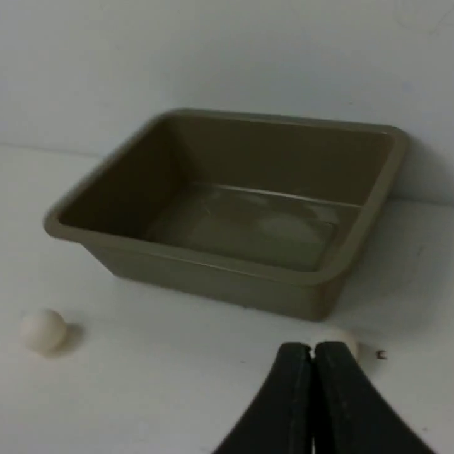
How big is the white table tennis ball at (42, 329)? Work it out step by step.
Real size ≈ 3.6 cm
Edge pixels: (32, 312), (54, 348)
Size in the image = √((54 − 32)² + (348 − 312)²) = 42 px
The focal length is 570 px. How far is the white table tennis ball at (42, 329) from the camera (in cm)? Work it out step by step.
Depth = focal length × real size ÷ size in the image = 570 × 3.6 ÷ 42 = 48.9 cm
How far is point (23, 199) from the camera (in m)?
0.607
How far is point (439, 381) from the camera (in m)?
0.428
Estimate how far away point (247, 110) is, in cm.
61.1
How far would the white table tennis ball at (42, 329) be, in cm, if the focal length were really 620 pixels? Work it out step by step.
Depth = focal length × real size ÷ size in the image = 620 × 3.6 ÷ 42 = 53.1 cm
